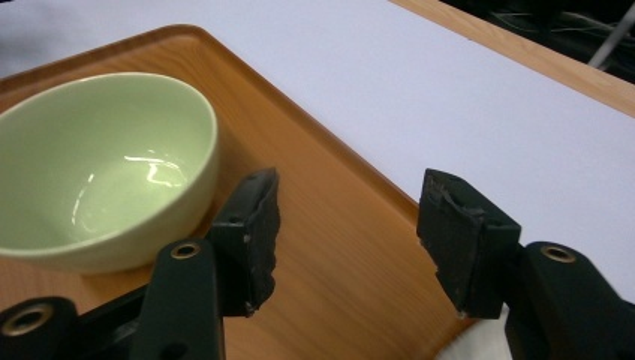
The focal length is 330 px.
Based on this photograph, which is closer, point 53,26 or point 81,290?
point 81,290

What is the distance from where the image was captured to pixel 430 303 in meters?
0.178

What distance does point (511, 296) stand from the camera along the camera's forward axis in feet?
0.232

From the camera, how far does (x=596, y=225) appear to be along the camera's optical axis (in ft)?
0.710

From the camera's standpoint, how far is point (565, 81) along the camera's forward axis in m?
0.349

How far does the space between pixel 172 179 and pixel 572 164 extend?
29.9 centimetres

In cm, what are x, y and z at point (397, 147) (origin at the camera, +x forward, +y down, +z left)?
(25.6, -2.5, -6.3)

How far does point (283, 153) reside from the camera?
0.807 ft

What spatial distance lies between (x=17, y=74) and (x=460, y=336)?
39.7 cm

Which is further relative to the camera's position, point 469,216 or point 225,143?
point 225,143

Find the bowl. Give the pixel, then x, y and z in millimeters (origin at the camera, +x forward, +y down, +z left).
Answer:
(96, 170), at (217, -6, 148)

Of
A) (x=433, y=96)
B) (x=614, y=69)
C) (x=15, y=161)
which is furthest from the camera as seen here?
(x=614, y=69)

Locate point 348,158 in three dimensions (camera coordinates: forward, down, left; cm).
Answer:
(23.9, -1.6, -2.3)

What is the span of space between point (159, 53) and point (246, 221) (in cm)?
32.4

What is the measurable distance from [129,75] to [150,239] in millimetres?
109

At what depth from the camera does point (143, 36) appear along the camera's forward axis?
0.330 m

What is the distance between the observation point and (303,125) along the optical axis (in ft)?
0.864

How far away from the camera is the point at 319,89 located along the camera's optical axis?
301mm
